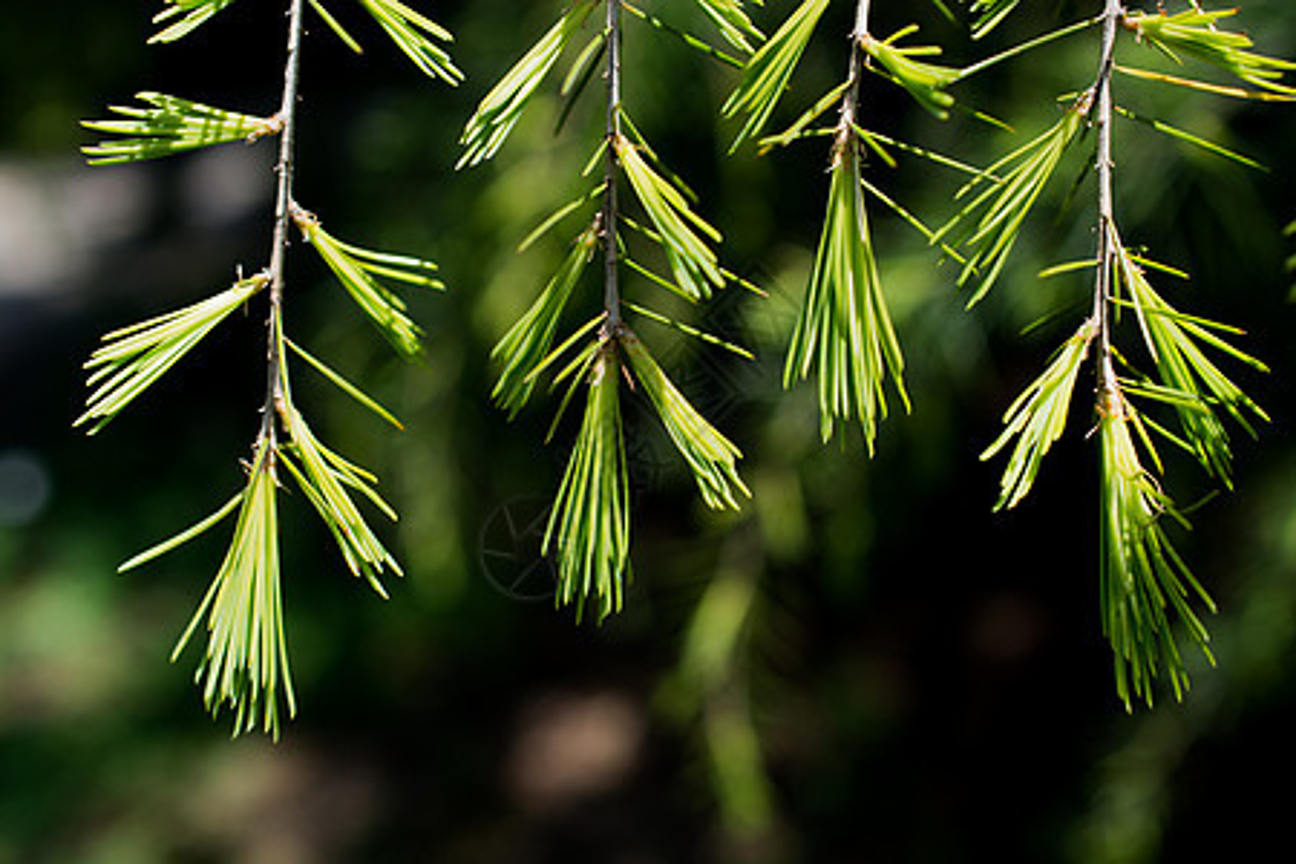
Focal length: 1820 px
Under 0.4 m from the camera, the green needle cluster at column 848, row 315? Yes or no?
Yes
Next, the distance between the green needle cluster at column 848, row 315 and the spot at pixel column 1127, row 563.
0.041 m
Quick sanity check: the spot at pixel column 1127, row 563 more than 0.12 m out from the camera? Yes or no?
Yes
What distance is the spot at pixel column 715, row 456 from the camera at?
0.207 m
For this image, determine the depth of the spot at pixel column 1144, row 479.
0.202 m
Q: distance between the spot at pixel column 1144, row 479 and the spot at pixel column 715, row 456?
0.048 m
